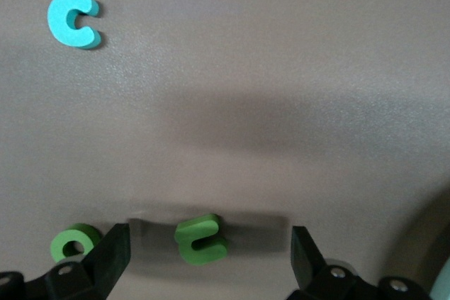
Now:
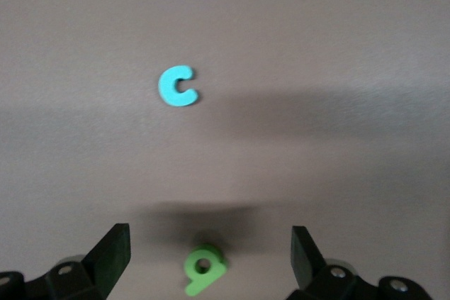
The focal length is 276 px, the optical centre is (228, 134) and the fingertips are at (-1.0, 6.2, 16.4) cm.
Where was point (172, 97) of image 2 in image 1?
[63, 32]
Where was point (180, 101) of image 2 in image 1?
[73, 39]
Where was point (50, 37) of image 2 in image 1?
out of view
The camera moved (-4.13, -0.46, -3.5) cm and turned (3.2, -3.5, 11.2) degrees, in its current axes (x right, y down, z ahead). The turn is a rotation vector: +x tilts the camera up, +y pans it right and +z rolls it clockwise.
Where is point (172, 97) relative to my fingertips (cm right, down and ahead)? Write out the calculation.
In image 1: (63, 32)
Lens distortion: small
With the camera's turn undone = (63, 32) rotated by (-3.2, 3.5, -11.2) degrees = (73, 83)
Parallax in x = 73 - 172 = -99 px
Pixels from centre = 73 - 228 = -155 px
Depth = (focal length * move right - pixels from centre * move ahead) / parallax = (276 * (-4.13) - (-155) * (-3.5)) / (-99) = (-1139.88 - 542.5) / (-99) = -1682.38 / (-99) = 17.0 cm
Right of the camera = (x - centre x) * depth / focal length = (172 - 228) * 17.0 / 276 = -3.4 cm
Down from the camera = (y - centre y) * depth / focal length = (97 - 134) * 17.0 / 276 = -2.3 cm
Offset = (right, down, depth) - fingertips = (-3.4, -2.3, 17.0) - (-1.0, 6.2, 16.4) = (-2.4, -8.5, 0.6) cm
Would closing now pinch that exact spot? no
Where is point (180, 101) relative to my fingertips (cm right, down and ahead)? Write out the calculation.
In image 1: (73, 39)
Lens distortion: small
With the camera's turn undone = (73, 39) rotated by (-3.2, 3.5, -11.2) degrees = (83, 87)
Parallax in x = 83 - 180 = -97 px
Pixels from centre = 83 - 228 = -145 px
Depth = (focal length * move right - pixels from centre * move ahead) / parallax = (276 * (-4.13) - (-145) * (-3.5)) / (-97) = (-1139.88 - 507.5) / (-97) = -1647.38 / (-97) = 17.0 cm
Right of the camera = (x - centre x) * depth / focal length = (180 - 228) * 17.0 / 276 = -3.0 cm
Down from the camera = (y - centre y) * depth / focal length = (101 - 134) * 17.0 / 276 = -2.0 cm
Offset = (right, down, depth) - fingertips = (-3.0, -2.0, 17.0) - (-1.0, 6.2, 16.4) = (-2.0, -8.2, 0.6) cm
Would closing now pinch that exact spot? no
